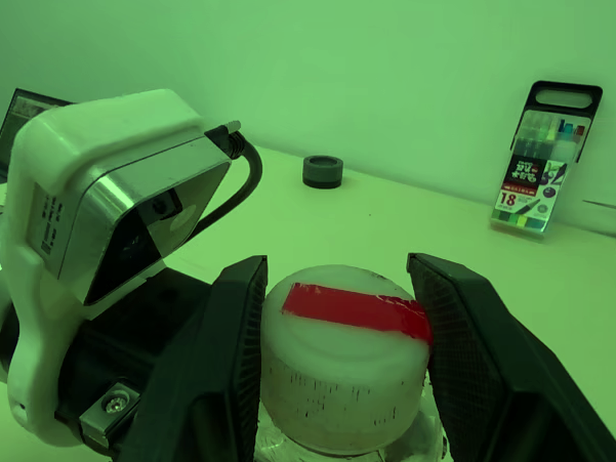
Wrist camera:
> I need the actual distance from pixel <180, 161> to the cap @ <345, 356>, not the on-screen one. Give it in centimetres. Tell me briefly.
Estimated: 6.3 cm.
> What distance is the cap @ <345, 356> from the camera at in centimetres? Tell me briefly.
Approximately 7.8 cm.
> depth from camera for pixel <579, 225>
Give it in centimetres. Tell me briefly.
Its depth is about 56.9 cm.
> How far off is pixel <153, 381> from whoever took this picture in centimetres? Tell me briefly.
6.0 cm from the camera.
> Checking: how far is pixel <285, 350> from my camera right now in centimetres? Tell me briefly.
Roughly 8.1 cm.
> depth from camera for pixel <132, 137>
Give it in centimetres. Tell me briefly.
About 9.6 cm from the camera.
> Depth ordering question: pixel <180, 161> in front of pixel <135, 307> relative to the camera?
yes
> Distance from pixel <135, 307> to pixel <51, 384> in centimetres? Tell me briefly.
Looks like 3.3 cm.
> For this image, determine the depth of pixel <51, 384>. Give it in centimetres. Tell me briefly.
Estimated at 12.3 cm.
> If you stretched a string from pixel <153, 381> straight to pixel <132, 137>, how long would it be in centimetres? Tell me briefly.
Best guess: 6.1 cm.
